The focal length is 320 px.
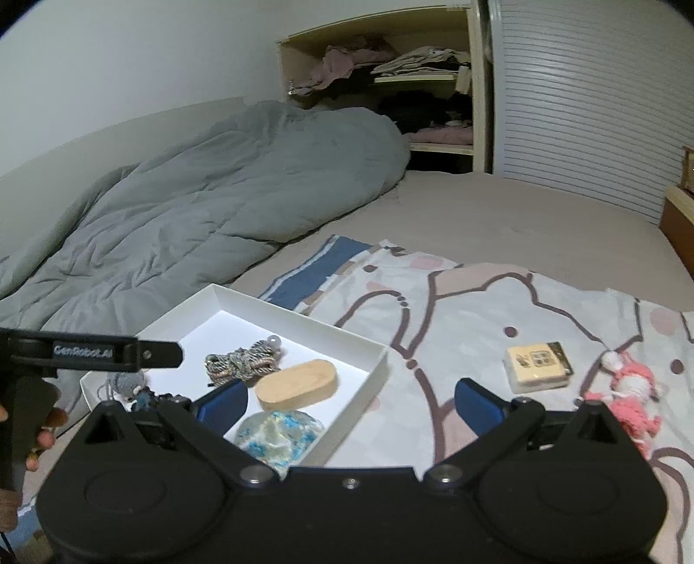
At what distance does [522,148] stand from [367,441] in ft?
3.279

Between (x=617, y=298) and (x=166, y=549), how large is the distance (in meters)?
0.555

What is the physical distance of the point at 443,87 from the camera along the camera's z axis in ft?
3.658

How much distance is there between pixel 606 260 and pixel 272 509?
0.711 m

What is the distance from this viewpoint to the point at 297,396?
31.9cm

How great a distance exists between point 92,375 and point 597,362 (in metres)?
0.651

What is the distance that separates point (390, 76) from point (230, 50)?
2.008ft

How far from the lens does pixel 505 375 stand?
33.1 centimetres

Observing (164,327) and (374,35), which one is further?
(374,35)

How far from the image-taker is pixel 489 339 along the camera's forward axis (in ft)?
1.240

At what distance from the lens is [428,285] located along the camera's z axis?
490mm

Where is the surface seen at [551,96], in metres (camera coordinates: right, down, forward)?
(0.604, -0.629, 0.706)

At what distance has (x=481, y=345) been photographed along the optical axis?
14.67 inches

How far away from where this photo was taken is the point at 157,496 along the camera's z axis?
0.139 feet

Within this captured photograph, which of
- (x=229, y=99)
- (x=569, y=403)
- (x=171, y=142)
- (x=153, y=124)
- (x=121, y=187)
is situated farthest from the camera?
(x=229, y=99)

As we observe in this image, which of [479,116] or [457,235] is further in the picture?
[479,116]

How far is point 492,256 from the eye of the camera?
0.557 meters

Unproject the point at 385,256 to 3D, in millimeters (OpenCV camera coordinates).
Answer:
(53, -79, 556)

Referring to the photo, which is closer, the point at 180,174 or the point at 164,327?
the point at 164,327

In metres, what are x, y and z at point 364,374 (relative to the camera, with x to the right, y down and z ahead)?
(0.011, 0.083, 0.362)

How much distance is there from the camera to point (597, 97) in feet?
2.011

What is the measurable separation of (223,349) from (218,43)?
1127 millimetres

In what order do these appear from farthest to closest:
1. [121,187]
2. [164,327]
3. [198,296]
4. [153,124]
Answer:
[153,124]
[121,187]
[198,296]
[164,327]
